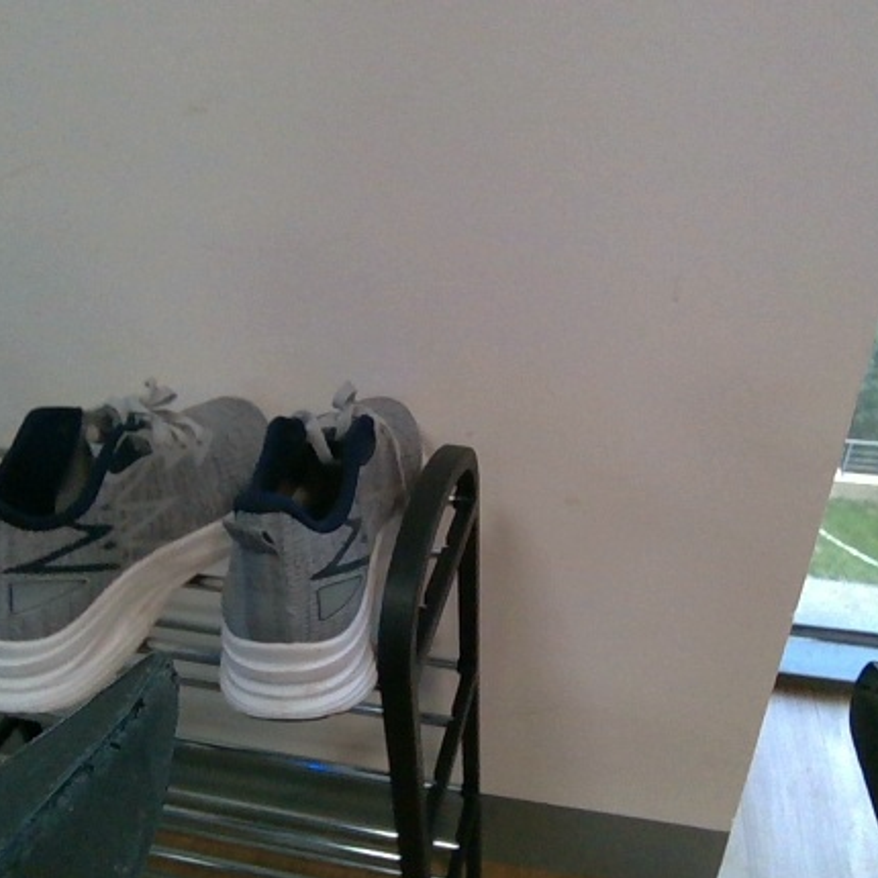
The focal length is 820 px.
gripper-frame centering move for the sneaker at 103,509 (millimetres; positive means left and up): [+177, -132]
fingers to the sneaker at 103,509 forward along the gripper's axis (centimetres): 26
